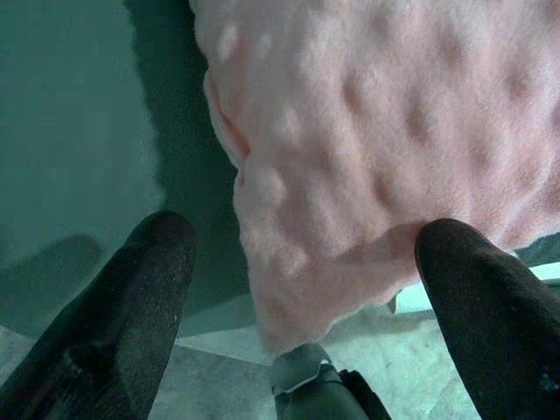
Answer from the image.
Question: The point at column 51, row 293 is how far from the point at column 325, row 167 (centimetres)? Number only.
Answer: 16.1

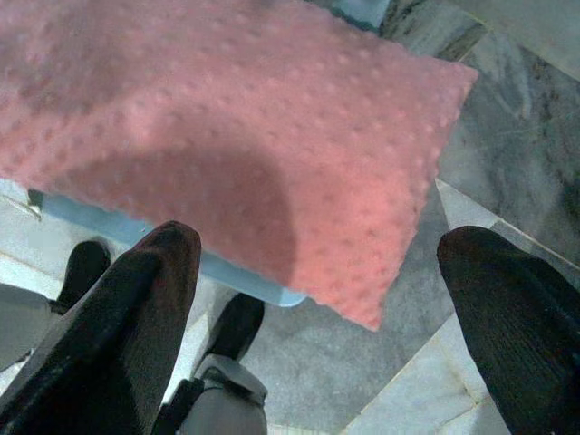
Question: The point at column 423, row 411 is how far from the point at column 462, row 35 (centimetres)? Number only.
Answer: 67.2

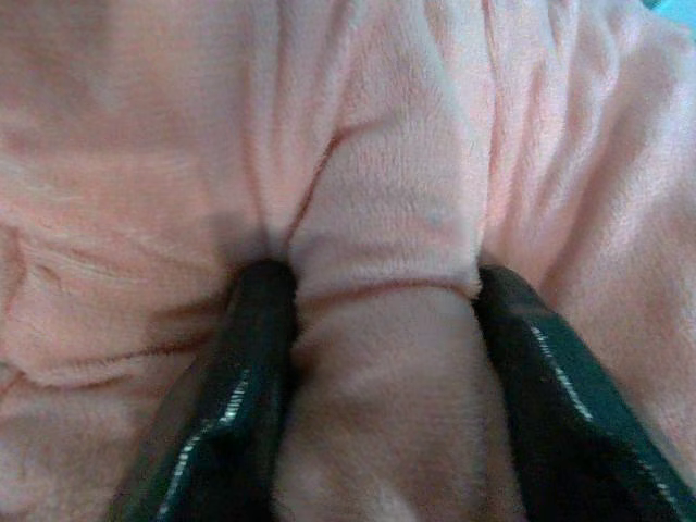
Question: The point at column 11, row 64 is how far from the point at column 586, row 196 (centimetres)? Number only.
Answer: 11.2

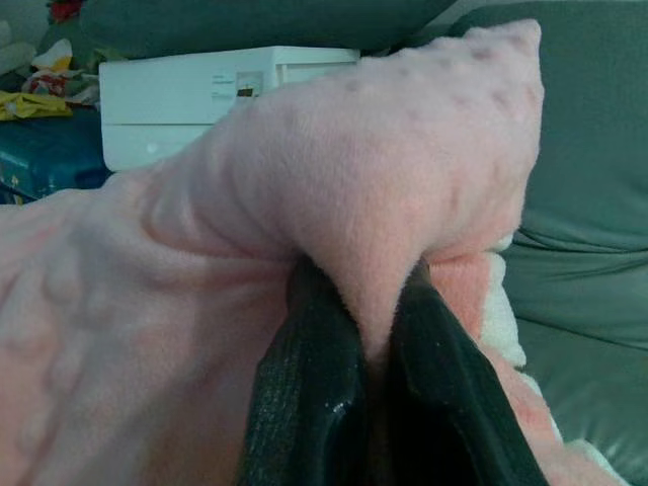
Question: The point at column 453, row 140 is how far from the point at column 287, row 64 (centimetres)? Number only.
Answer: 60.7

